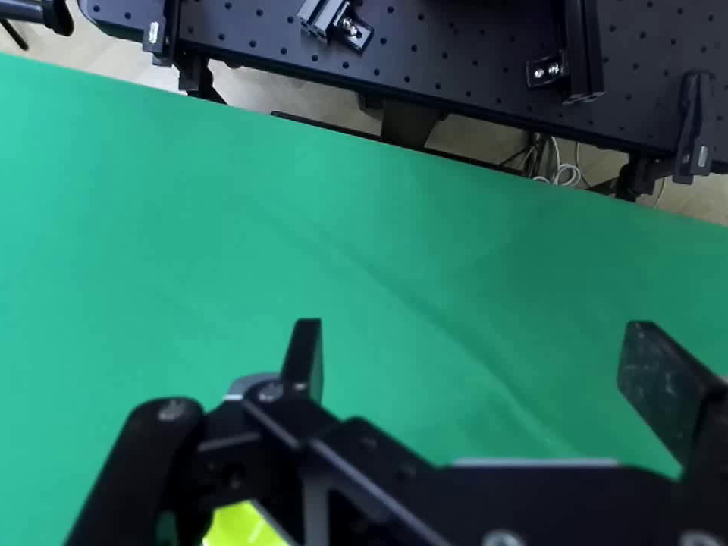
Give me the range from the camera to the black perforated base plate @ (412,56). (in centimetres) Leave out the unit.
53.2
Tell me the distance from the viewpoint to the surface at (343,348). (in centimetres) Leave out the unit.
53.4
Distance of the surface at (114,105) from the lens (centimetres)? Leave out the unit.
53.2
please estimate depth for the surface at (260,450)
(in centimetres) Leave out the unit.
11.3
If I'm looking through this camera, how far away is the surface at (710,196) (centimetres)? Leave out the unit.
128.2
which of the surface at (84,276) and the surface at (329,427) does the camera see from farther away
surface at (84,276)
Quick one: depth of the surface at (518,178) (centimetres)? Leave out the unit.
53.4
